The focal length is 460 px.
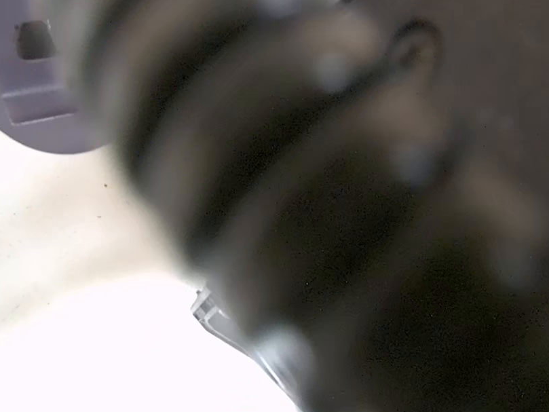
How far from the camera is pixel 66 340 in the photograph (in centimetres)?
21.1

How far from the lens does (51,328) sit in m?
0.209

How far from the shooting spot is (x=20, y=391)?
0.203m

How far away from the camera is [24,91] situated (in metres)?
0.170

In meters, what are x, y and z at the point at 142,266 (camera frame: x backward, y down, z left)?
(-0.227, 0.027, 0.062)

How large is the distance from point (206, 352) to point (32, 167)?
0.113 m

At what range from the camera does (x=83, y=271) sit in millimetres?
216

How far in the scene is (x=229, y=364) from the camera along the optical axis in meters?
0.238

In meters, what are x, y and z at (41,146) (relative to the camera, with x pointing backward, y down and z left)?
(-0.214, -0.025, 0.101)

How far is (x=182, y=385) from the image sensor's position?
228 mm

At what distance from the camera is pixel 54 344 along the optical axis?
20.9 centimetres

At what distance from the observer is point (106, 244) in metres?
0.222

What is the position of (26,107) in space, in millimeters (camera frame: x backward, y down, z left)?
(-169, -32, 85)
